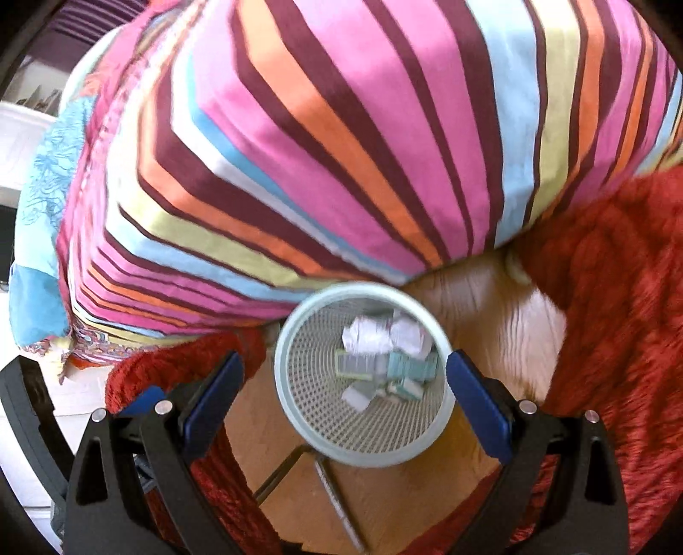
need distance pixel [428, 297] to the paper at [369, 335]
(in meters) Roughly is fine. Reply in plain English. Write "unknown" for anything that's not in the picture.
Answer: Between pixel [428, 297] and the paper at [369, 335], the distance is 0.16 metres.
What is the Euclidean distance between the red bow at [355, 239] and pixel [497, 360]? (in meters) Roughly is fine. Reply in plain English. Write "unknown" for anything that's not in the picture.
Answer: unknown
